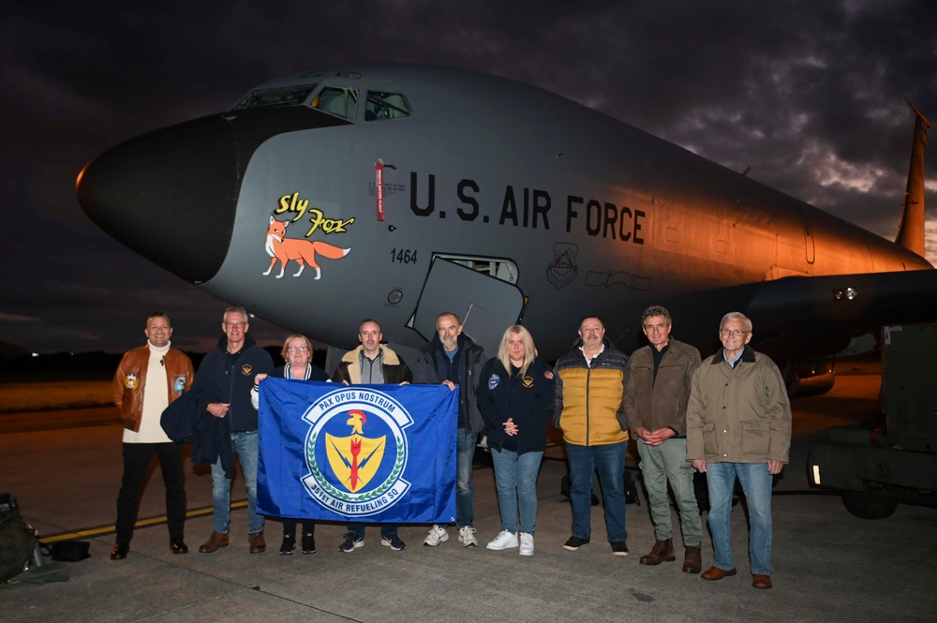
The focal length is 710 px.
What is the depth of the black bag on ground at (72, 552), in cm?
537.9
